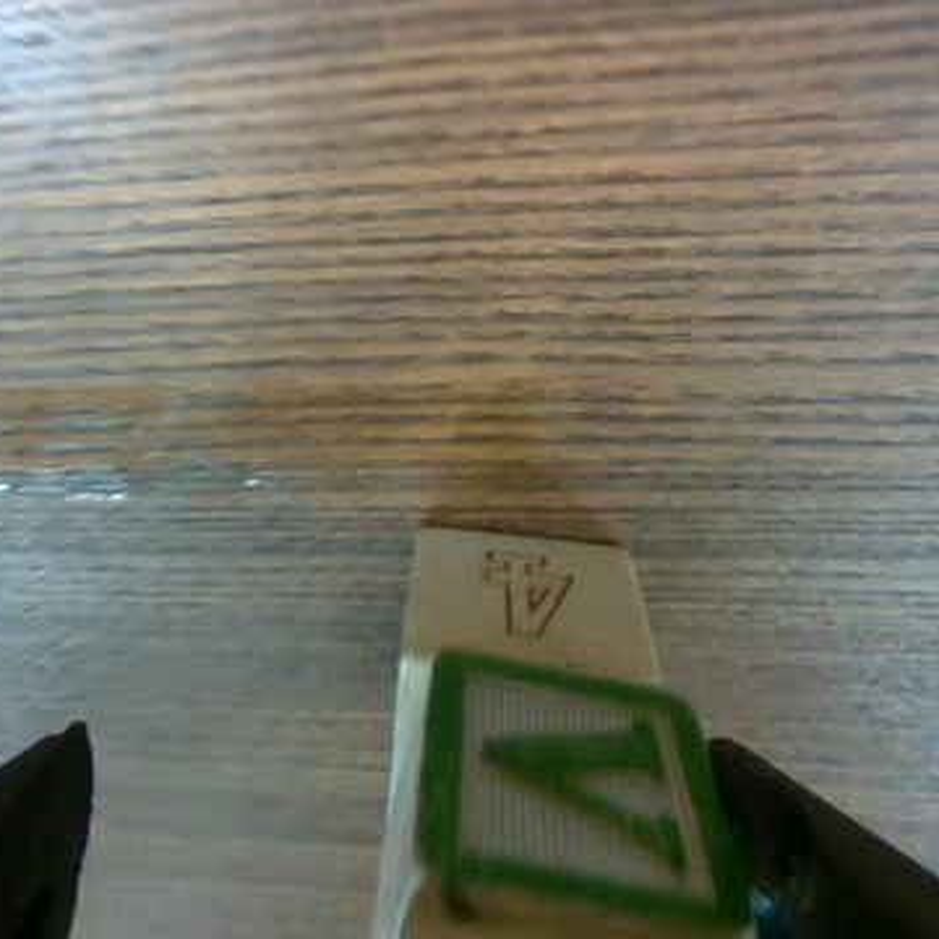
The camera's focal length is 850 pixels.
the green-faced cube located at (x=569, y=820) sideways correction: Right: 1.7 cm
